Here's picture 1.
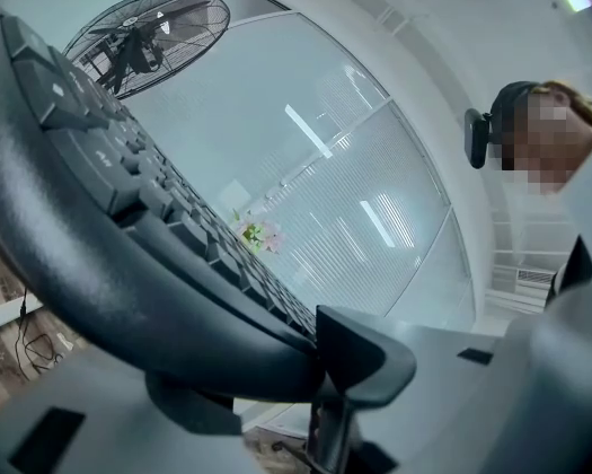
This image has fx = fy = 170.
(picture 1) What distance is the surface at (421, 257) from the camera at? 44.1in.
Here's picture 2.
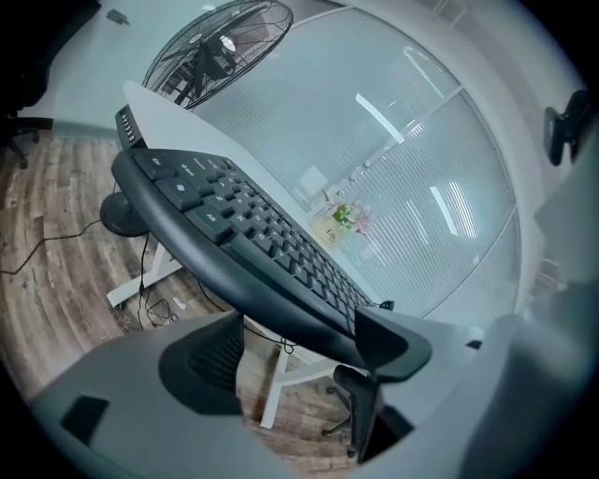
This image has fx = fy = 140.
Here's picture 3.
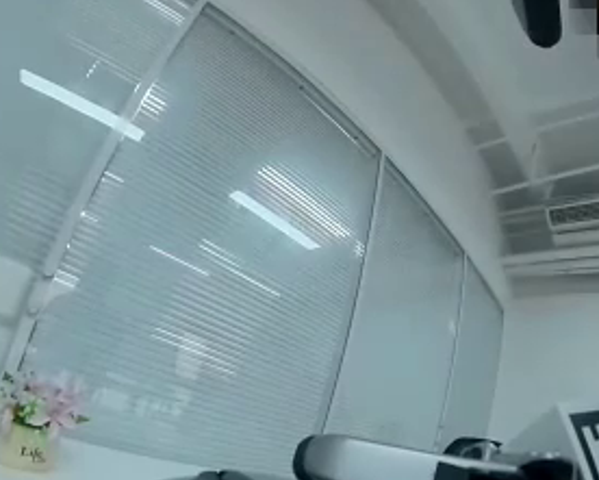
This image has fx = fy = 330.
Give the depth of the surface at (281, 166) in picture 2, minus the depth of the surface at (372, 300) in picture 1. -13.5in.
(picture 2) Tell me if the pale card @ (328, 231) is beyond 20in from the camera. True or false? False.
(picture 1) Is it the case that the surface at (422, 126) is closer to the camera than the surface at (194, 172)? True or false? False.
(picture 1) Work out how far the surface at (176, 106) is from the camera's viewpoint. 22.4in.
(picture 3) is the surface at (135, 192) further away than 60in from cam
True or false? False.
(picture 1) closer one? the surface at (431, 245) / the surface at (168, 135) The surface at (168, 135).
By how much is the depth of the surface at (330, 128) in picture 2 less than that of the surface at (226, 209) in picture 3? 17.4in.
